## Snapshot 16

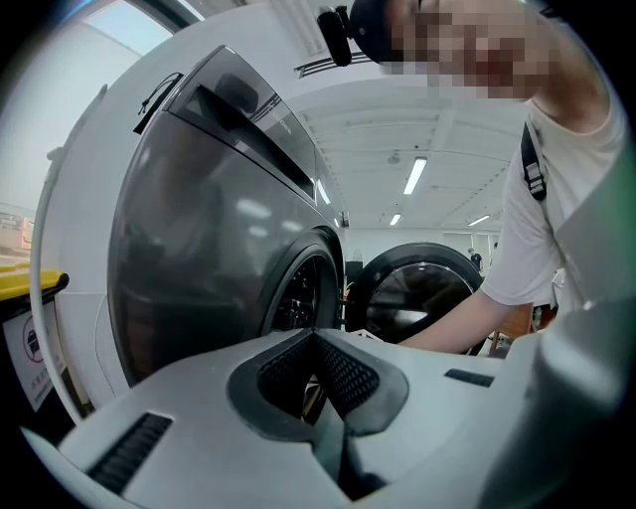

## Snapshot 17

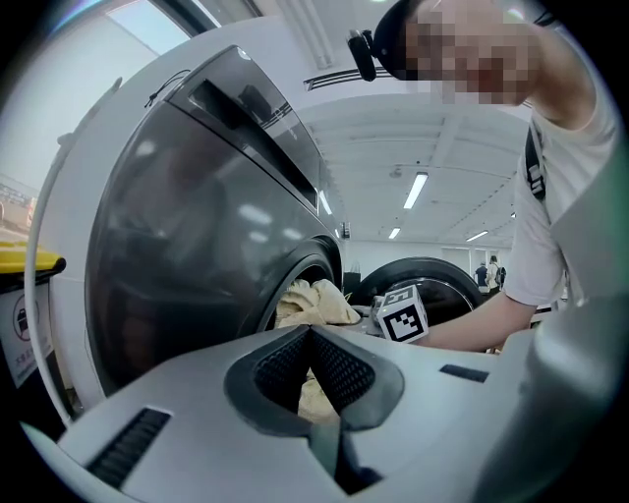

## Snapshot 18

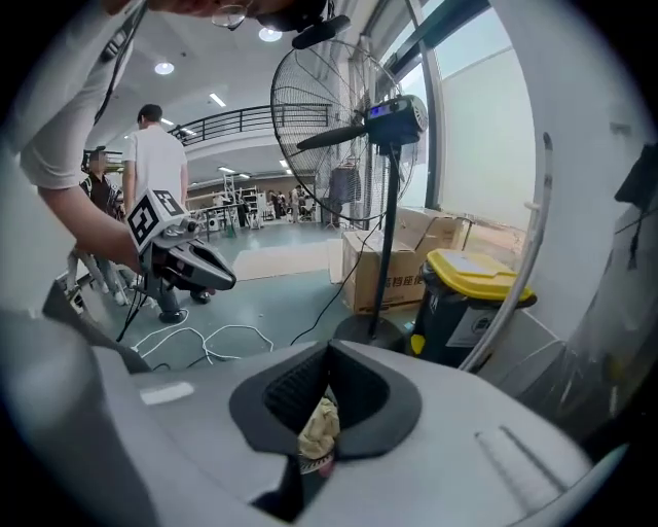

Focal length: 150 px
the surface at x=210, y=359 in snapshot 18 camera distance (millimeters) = 682
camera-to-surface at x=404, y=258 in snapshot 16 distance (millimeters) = 421
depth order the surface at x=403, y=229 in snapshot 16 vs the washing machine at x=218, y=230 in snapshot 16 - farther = surface at x=403, y=229 in snapshot 16
